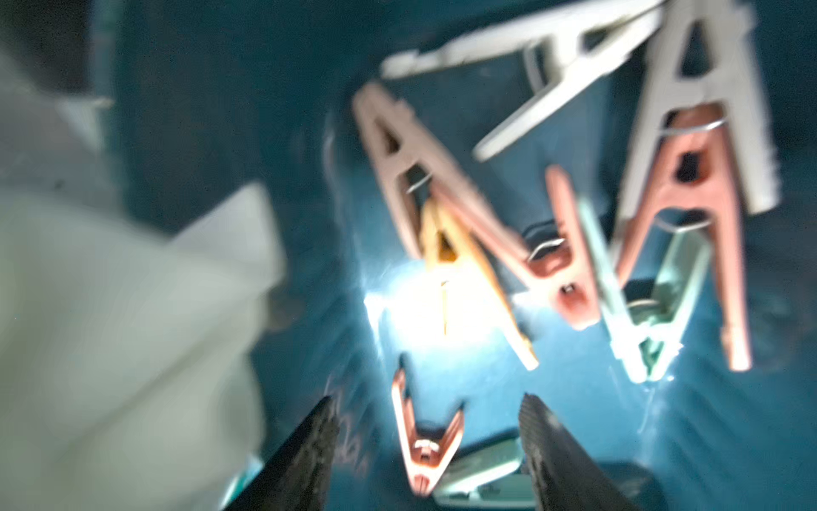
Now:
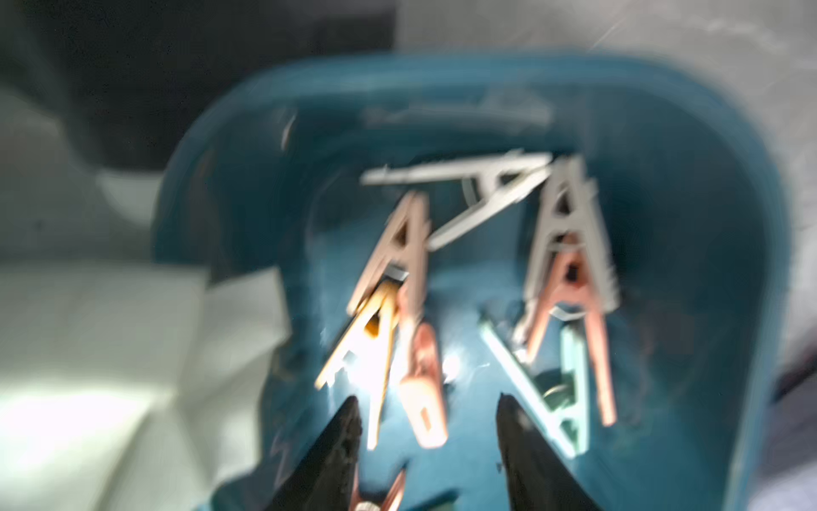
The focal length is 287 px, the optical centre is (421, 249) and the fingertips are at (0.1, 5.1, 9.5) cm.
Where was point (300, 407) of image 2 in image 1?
[348, 353]
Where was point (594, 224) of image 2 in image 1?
[747, 80]
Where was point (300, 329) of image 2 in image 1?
[334, 273]
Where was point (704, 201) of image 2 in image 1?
out of view
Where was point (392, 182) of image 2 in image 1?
[423, 70]
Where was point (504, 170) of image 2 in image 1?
[591, 24]
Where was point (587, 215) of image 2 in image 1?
[737, 66]
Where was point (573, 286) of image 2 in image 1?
[689, 185]
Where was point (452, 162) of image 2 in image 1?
[507, 24]
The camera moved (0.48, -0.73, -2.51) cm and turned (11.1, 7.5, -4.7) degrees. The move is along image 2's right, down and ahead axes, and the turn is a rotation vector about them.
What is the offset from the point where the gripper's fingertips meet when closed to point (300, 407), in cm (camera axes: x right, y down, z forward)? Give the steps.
Match in image 1: (348, 353)
Lens distortion: small, but non-square pixels can throw off triangulation
Depth by eye ≈ 13.9 cm
Right of the camera ≈ -5.9 cm
Down from the camera ≈ 7.2 cm
Offset = (right, down, depth) − fingertips = (-5.9, 7.2, 13.9) − (0.1, 5.1, 9.5) = (-6.0, 2.1, 4.4) cm
Would closing now pinch that exact spot? no
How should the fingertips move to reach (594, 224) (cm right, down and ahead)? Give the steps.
Match in image 1: (747, 80)
Lens distortion: small
With the camera's turn undone = (747, 80) rotated by (-11.1, -7.5, 4.7) degrees = (661, 183)
Parallax in x = 661 − 594 = 67 px
Pixels from centre = 661 − 421 = 240 px
Depth = (focal length × move right − pixels from centre × move ahead) / parallax = (287 × 0.48 − 240 × (-2.51)) / 67 = (137.76 − (-602.4)) / 67 = 740.16 / 67 = 11.0 cm
Right of the camera = (x − centre x) × depth / focal length = (594 − 421) × 11.0 / 287 = 6.6 cm
Down from the camera = (y − centre y) × depth / focal length = (224 − 249) × 11.0 / 287 = -1.0 cm
Offset = (right, down, depth) − fingertips = (6.6, -1.0, 11.0) − (0.1, 5.1, 9.5) = (6.5, -6.1, 1.5) cm
Would closing now pinch that exact spot? no
